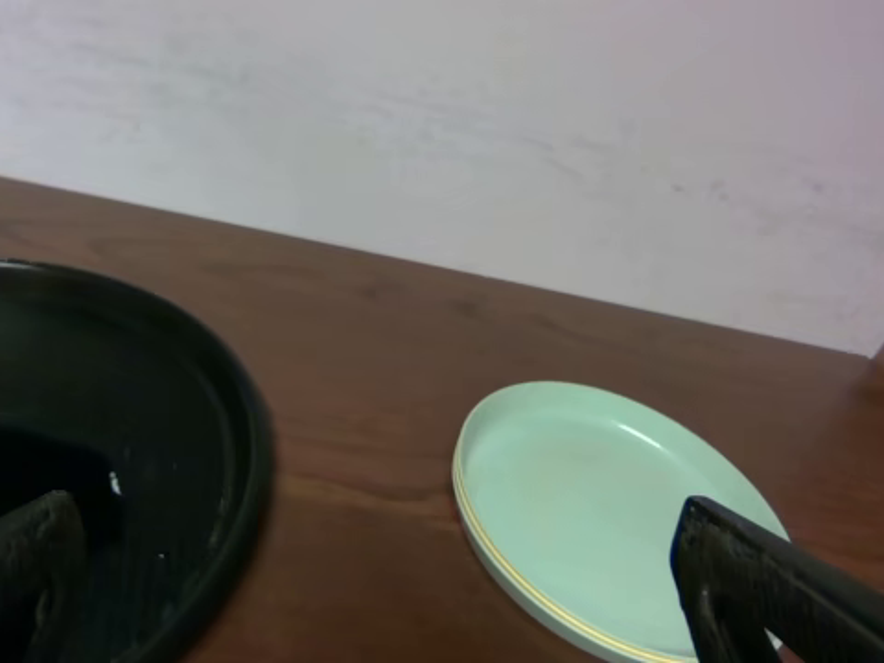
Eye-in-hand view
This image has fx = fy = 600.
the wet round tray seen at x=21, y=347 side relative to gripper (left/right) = left
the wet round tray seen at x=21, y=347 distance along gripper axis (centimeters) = 26.3
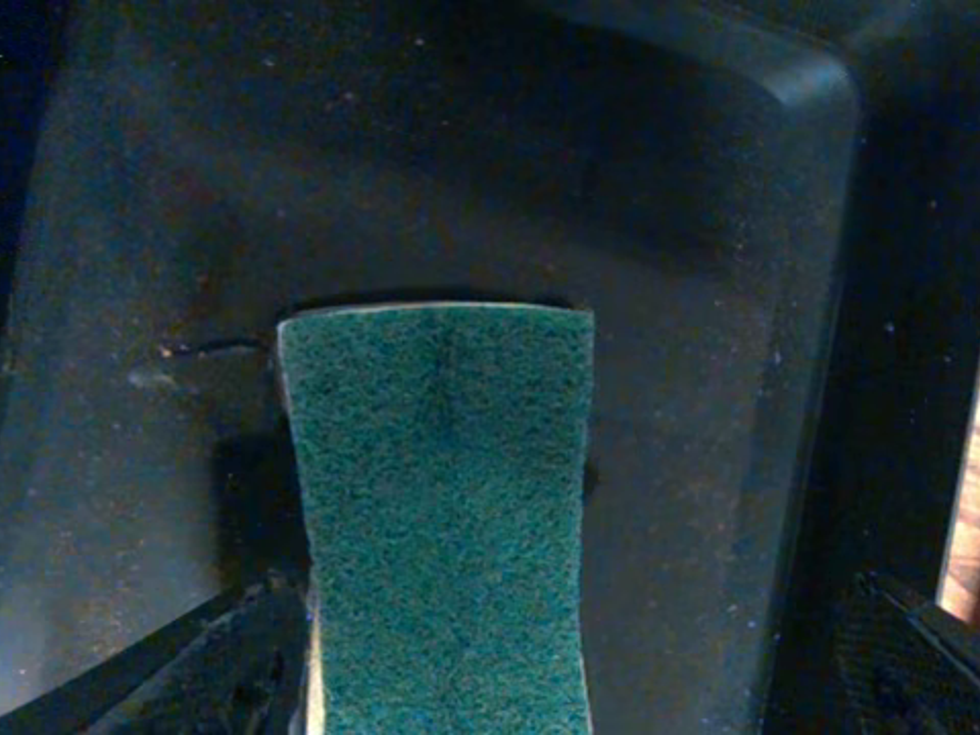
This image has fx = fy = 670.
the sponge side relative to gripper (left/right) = left
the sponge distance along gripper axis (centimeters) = 3.2
